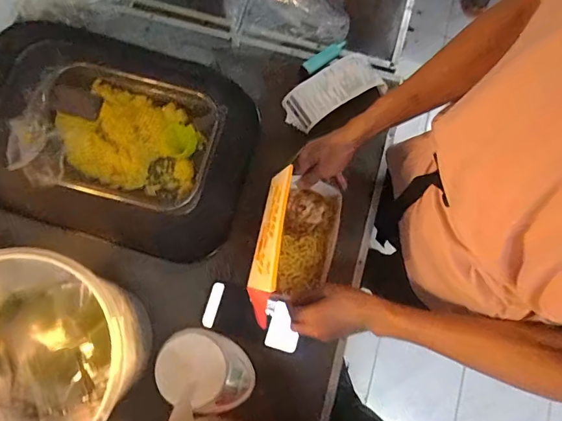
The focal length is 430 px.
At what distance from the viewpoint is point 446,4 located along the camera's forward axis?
1.87 metres

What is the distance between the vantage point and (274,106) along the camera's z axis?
2.546ft

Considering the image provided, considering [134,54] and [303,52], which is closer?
[134,54]

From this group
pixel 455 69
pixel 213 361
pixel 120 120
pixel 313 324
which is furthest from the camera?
pixel 120 120

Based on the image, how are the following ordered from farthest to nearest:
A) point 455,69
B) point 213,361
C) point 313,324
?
1. point 213,361
2. point 313,324
3. point 455,69

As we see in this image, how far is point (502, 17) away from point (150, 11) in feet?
2.03

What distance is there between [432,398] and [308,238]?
1004 mm

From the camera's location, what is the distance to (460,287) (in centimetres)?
52.6

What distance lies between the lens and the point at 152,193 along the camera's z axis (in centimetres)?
72.1

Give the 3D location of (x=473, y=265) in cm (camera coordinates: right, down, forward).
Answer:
(22.4, 6.5, 49.6)

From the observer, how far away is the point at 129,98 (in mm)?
745

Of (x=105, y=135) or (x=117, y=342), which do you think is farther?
(x=105, y=135)

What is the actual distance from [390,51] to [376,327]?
1.769 feet

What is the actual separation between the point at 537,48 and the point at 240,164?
0.51 metres

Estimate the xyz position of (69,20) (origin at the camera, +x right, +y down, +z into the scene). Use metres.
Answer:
(-0.386, -0.347, 0.776)

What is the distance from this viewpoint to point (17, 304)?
60.3 centimetres

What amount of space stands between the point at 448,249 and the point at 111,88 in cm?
60.6

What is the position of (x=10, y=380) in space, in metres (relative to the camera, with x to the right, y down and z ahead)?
(-0.375, 0.236, 0.592)

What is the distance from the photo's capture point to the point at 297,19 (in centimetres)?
74.5

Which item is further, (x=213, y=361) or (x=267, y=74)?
(x=267, y=74)

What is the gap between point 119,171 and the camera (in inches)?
28.49

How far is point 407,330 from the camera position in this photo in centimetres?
53.2

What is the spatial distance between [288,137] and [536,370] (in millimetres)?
510
